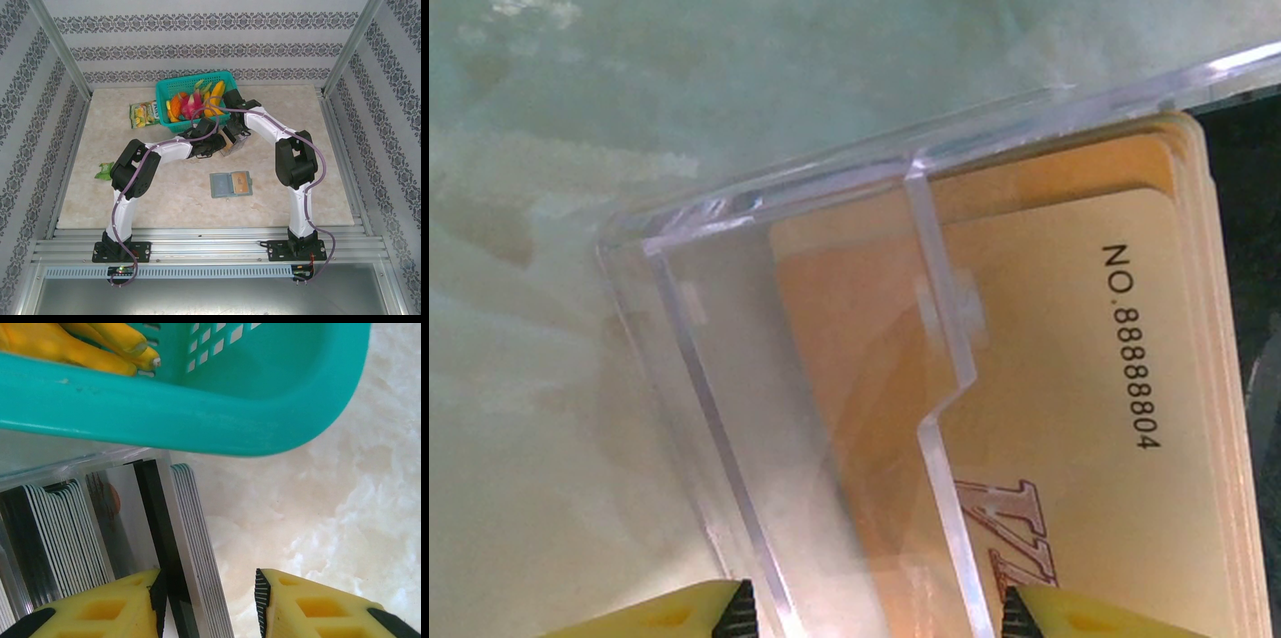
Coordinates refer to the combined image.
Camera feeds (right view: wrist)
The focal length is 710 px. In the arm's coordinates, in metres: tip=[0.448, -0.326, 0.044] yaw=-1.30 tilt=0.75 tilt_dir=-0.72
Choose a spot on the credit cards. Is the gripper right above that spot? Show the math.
Credit cards: pixel (1085, 460)
Spot straight below the gripper: (781, 563)
Error right in the picture ~ 0.019 m
Error up in the picture ~ 0.022 m
Picture right, in the arm's axes = (cos(yaw), sin(yaw)) = (cos(-1.30), sin(-1.30)) = (0.267, -0.964)
Picture up, in the arm's axes = (-sin(yaw), cos(yaw)) = (0.964, 0.267)
Move = error right * picture right + error up * picture up = 0.019 * (0.267, -0.964) + 0.022 * (0.964, 0.267) = (0.026, -0.012) m
New position = tip + move = (0.448, -0.326) + (0.026, -0.012) = (0.474, -0.338) m
Length of the move = sqrt(0.026**2 + (-0.012)**2) = 0.029 m
Lined up (within 0.02 m)? 0.029 >= 0.02, so no
